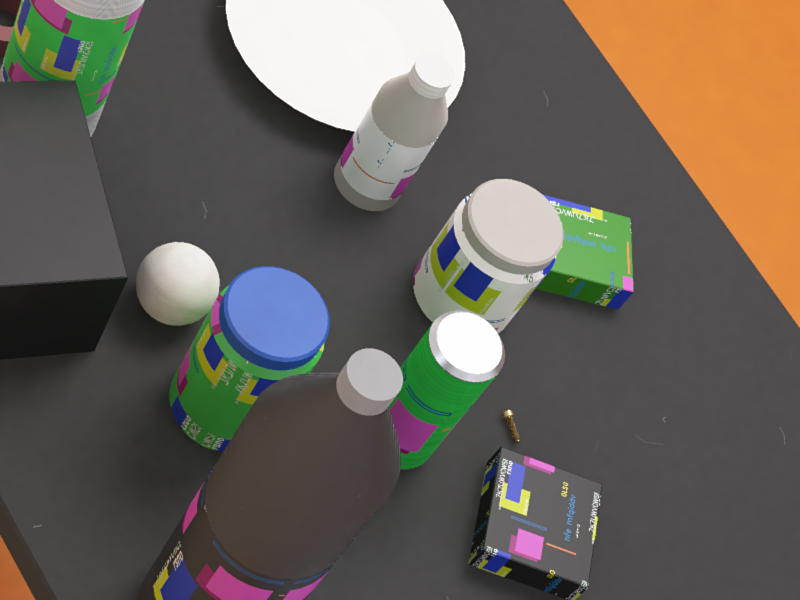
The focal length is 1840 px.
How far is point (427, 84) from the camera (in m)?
1.283
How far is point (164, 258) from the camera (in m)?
1.231
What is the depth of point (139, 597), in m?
1.149
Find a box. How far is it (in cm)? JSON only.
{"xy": [592, 256], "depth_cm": 140.5}
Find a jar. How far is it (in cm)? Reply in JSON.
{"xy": [247, 351], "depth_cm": 113.2}
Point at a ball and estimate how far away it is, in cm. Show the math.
Position in the image: (177, 283)
Edge pixels: (148, 313), (206, 254)
Size in pixels = sqrt((206 - 148)^2 + (313 - 254)^2) = 83 px
Real size ≈ 5.6 cm
Depth = focal length * real size / size in pixels = 1840 * 5.6 / 83 = 124.1 cm
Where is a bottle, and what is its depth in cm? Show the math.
Position in the image: (395, 135)
Edge pixels: (367, 111), (429, 150)
Size in pixels = sqrt((429 - 367)^2 + (150 - 111)^2) = 73 px
Real size ≈ 5.3 cm
Depth = focal length * real size / size in pixels = 1840 * 5.3 / 73 = 133.6 cm
